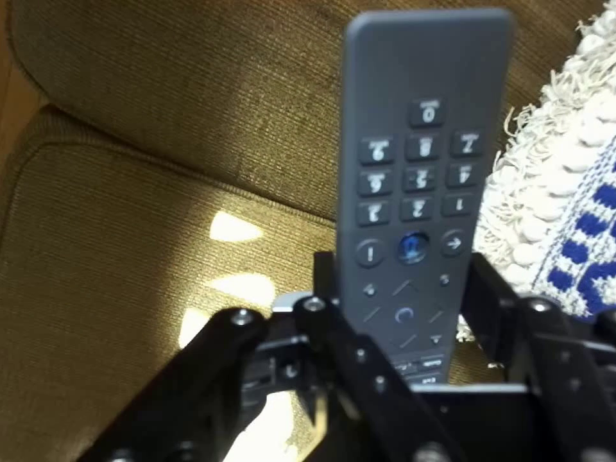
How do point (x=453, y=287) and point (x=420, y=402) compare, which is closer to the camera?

point (x=420, y=402)

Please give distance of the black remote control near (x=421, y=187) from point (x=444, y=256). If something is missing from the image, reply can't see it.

approximately 2.6 cm

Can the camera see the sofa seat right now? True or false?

true

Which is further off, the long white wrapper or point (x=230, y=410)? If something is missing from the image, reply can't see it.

can't see it

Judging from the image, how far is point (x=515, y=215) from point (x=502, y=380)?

approximately 25.1 cm

